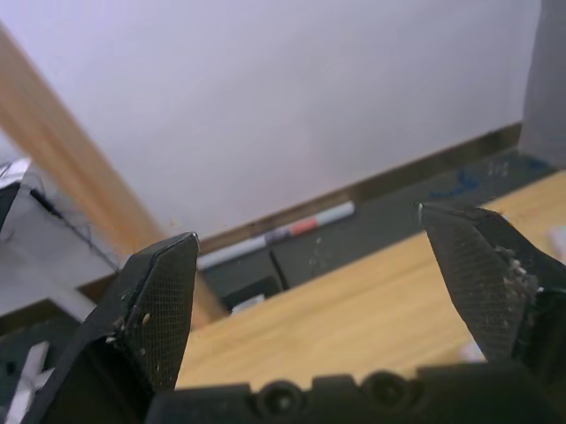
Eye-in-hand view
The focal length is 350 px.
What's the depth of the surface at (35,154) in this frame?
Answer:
9.3 in
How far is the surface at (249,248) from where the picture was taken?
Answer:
49.2 in
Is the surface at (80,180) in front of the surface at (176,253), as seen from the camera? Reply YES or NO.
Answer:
NO
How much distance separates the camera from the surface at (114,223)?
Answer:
11.1 in
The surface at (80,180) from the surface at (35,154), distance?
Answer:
1.3 in
